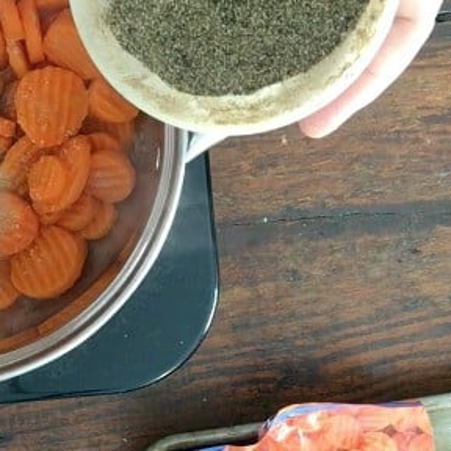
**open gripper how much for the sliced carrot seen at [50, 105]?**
~1.3 inches

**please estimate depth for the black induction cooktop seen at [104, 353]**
~27.4 inches

